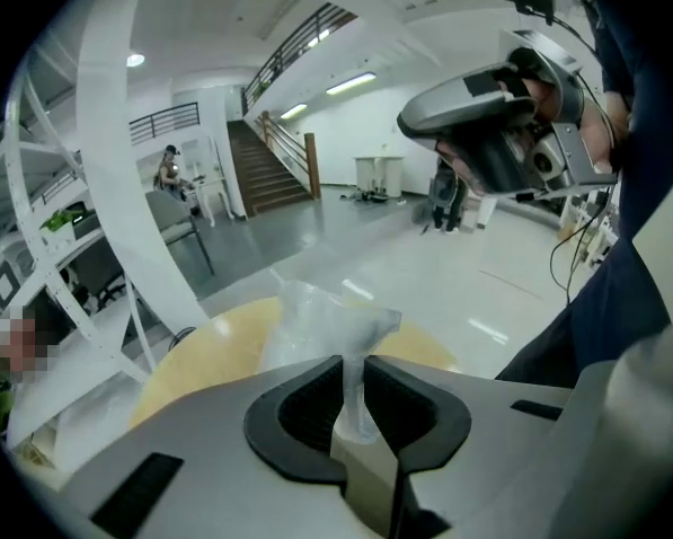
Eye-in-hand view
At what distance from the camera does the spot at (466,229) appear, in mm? 2154mm
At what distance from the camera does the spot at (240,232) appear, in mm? 2113mm
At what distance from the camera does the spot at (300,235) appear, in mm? 1775mm
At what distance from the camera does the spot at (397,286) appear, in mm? 1383mm
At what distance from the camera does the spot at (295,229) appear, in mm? 1935mm
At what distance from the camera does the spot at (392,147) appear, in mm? 2728mm
